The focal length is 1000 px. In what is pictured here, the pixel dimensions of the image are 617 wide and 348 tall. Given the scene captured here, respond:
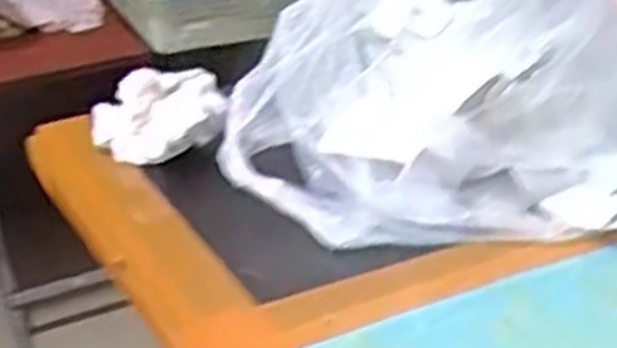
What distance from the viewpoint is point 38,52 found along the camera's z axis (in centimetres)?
175.0

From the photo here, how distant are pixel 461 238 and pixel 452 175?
5.3cm

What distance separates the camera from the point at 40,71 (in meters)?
1.722

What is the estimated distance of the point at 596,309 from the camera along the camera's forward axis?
544 mm

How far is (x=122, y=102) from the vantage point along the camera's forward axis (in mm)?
720

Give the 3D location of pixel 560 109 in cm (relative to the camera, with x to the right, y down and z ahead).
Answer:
(16.7, -4.3, 67.3)

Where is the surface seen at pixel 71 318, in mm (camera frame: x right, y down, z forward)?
(-451, 274, 1892)

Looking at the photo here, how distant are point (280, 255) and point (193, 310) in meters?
0.074

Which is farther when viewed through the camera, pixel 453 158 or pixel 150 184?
pixel 150 184

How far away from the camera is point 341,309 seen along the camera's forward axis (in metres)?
0.539

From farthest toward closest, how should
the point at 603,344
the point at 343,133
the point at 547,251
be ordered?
the point at 343,133 > the point at 547,251 > the point at 603,344

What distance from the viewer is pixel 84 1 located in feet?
6.376

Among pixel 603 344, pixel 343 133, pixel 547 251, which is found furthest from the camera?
pixel 343 133

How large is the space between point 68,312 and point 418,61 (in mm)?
1354

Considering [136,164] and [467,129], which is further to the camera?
[136,164]

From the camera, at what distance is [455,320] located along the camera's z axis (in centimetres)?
52.9

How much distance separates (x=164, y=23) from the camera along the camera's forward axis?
68.84 inches

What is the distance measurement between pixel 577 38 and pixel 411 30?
0.113 m

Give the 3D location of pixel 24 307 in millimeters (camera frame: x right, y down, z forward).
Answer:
(-536, 251, 1873)

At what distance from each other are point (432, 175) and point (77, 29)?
4.357ft

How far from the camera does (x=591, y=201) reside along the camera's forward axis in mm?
648

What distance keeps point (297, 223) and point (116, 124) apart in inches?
7.31

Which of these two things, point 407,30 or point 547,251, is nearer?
point 547,251
